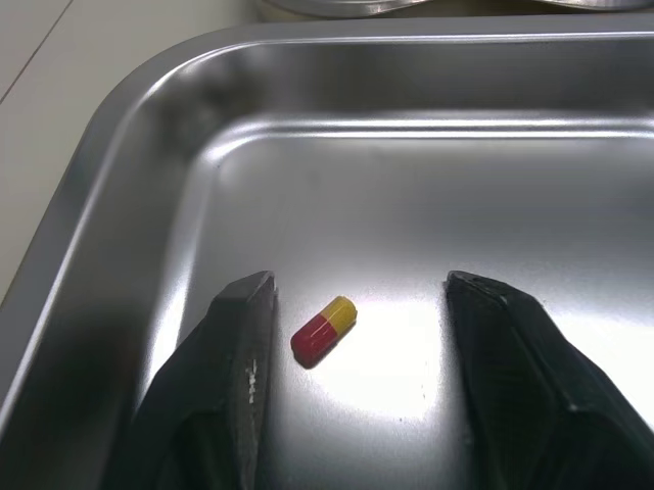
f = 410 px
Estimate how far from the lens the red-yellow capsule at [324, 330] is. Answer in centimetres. Close to 9.4 centimetres.
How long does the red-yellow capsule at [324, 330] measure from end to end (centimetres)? 1.9 centimetres end to end.
